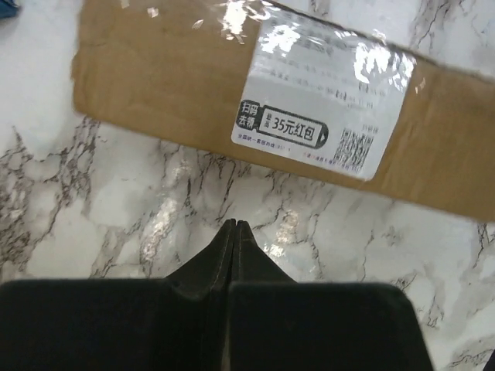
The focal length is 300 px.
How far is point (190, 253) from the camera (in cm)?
22.4
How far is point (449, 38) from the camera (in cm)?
22.6
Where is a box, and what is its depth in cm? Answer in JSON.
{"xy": [160, 66], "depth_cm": 13.8}
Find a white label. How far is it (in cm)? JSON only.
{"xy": [326, 88], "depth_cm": 14.1}
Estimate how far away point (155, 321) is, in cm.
3.3
